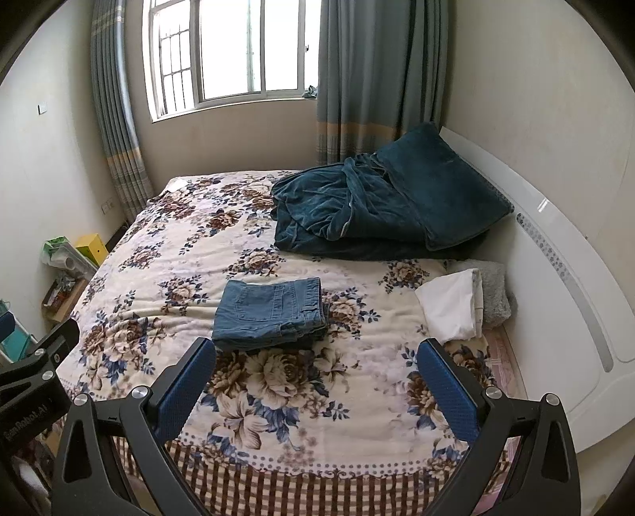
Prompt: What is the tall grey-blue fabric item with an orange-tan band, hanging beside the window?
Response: A curtain

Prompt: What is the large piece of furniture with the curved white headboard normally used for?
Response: It is normally used for sleeping or resting on.

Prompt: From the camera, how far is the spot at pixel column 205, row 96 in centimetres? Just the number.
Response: 172.2

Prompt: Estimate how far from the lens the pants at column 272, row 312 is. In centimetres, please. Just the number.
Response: 78.0

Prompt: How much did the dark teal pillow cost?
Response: Can't tell from the photo

